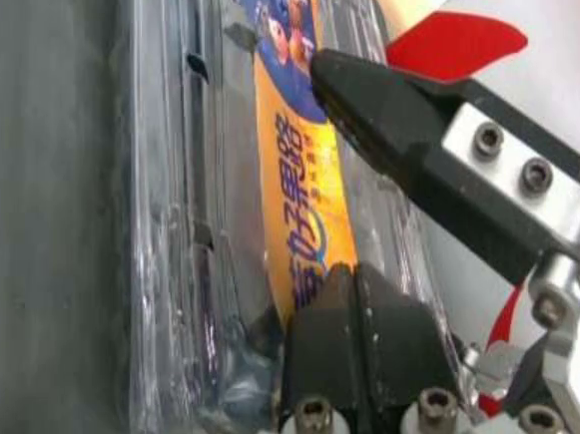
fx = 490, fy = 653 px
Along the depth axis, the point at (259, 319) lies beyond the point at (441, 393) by 4 centimetres.
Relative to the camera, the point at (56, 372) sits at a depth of 10 centimetres.
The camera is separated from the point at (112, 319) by 11 centimetres.
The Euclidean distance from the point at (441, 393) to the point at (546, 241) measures 3 centimetres.
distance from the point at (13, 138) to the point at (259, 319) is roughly 6 centimetres
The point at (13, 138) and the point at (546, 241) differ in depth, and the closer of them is the point at (546, 241).
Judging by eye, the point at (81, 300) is 11 centimetres from the camera.
